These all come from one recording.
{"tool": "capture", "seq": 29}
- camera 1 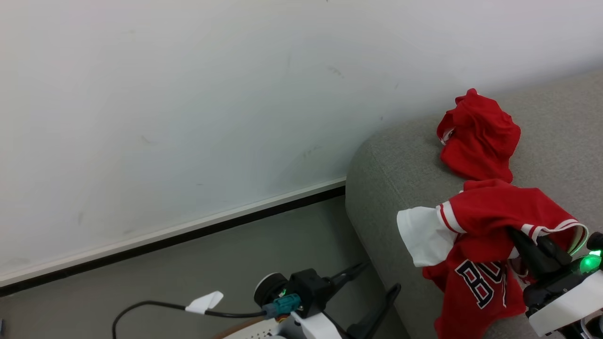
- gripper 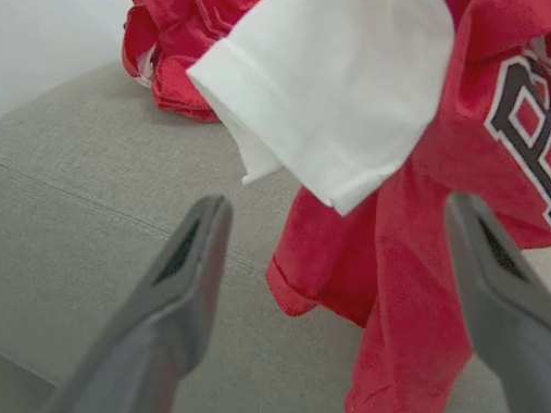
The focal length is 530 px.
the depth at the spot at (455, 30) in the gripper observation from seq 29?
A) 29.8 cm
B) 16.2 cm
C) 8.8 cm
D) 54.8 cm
B
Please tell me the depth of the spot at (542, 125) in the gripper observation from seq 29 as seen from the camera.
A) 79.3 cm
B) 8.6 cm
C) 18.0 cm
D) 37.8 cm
C
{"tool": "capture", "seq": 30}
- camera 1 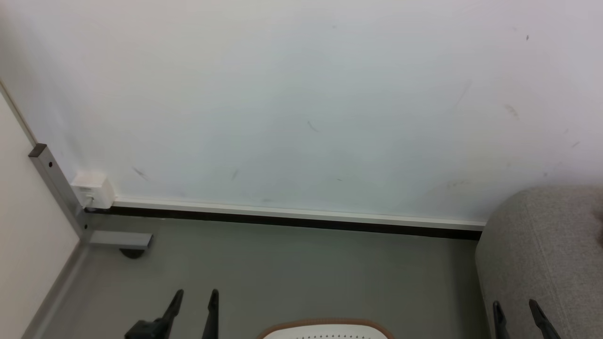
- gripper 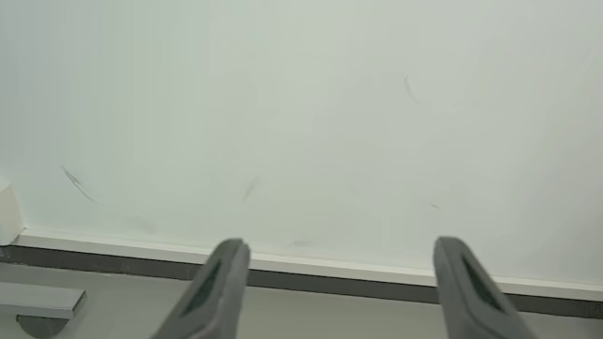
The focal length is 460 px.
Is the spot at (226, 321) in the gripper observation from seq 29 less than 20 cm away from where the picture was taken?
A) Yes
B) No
B
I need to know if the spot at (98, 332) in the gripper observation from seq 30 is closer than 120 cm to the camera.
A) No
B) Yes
B
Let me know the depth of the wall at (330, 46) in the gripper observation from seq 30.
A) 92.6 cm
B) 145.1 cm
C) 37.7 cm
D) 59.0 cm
D
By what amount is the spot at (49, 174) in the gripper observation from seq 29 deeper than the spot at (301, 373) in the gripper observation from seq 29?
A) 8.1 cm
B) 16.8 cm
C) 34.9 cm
A
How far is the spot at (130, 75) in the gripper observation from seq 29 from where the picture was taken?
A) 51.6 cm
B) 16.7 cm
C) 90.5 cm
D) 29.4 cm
A
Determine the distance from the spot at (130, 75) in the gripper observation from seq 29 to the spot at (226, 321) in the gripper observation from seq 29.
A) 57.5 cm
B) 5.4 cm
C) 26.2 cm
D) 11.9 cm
C
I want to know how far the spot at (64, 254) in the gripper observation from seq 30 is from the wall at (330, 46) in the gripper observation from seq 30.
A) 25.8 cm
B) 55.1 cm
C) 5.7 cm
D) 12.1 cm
B
